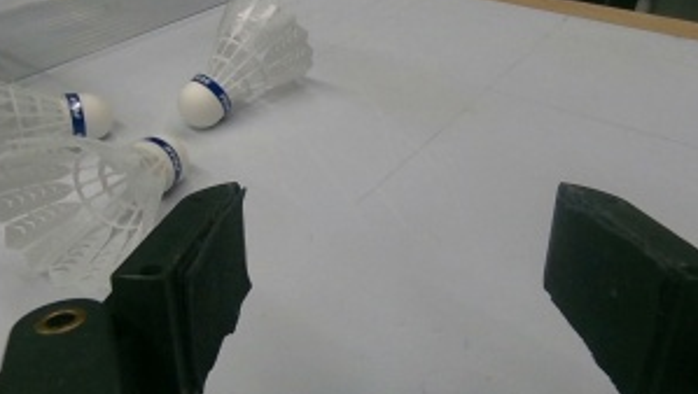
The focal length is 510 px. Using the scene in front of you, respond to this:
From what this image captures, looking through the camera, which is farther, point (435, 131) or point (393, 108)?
point (393, 108)

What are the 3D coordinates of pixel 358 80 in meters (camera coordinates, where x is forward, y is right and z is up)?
(0.325, 0.006, 0.074)

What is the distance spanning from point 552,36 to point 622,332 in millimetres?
333

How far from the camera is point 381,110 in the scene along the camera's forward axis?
29.3 cm

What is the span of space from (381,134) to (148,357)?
21.6cm

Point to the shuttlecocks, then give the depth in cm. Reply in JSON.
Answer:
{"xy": [73, 199], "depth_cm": 20.8}

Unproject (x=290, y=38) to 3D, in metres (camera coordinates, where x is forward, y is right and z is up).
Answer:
(0.294, -0.034, 0.091)

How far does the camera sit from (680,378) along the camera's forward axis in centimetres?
7.4

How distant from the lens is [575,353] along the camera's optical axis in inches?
6.50

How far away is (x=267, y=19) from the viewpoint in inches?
11.10

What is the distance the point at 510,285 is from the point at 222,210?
133 millimetres

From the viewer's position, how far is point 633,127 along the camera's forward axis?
0.271 metres

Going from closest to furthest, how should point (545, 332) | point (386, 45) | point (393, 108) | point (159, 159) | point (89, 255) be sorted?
point (545, 332) < point (89, 255) < point (159, 159) < point (393, 108) < point (386, 45)

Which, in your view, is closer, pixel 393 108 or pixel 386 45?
pixel 393 108

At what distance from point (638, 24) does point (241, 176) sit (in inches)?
14.44

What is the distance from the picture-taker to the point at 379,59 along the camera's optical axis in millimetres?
346

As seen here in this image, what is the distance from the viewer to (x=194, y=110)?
273 mm

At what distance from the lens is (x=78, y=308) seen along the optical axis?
6.9cm
